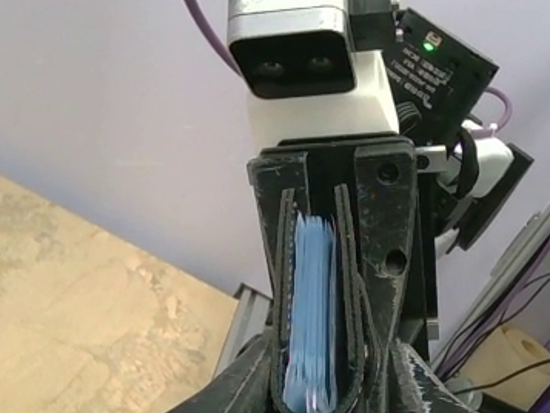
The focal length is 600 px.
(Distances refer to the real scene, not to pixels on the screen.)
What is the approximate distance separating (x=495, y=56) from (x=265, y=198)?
0.551 metres

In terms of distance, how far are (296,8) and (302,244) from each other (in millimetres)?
92

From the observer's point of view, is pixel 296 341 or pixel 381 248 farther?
pixel 381 248

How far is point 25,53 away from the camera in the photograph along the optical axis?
767 millimetres

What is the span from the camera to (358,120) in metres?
0.237

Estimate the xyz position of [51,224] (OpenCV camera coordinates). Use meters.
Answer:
(-0.264, 0.023, 0.765)

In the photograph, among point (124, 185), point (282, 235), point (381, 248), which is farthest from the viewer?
point (124, 185)

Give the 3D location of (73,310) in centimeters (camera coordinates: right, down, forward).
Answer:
(-20.6, 10.9, 64.9)

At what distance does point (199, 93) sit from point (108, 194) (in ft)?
0.606

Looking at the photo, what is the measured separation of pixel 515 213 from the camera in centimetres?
75.2

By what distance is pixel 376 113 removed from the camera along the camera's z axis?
0.234 metres

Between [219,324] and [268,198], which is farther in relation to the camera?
[219,324]

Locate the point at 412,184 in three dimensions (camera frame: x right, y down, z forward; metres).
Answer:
(0.050, -0.008, 0.214)

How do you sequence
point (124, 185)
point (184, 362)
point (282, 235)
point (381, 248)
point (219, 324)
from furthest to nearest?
point (124, 185) > point (219, 324) > point (184, 362) > point (381, 248) > point (282, 235)

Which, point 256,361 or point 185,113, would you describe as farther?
point 185,113

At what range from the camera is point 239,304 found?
81.1 centimetres

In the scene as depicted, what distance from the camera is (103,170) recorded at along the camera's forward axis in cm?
81.1

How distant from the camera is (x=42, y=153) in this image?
810mm

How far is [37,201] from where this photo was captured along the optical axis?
0.793 metres

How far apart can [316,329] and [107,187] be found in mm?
721

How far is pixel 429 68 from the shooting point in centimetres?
28.6

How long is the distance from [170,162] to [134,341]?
0.245m

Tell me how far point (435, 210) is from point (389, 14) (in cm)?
18.6
